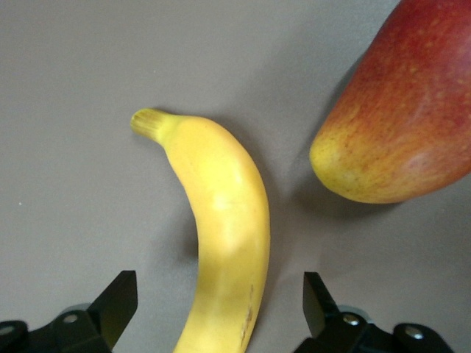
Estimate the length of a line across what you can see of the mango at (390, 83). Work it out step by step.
True size ≈ 7.6 cm
Opposite edges: (390, 15), (390, 203)
Size in the image = 203 - 15 = 188 px
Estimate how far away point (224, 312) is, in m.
0.14
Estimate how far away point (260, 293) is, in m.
0.14
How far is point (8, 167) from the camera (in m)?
0.20
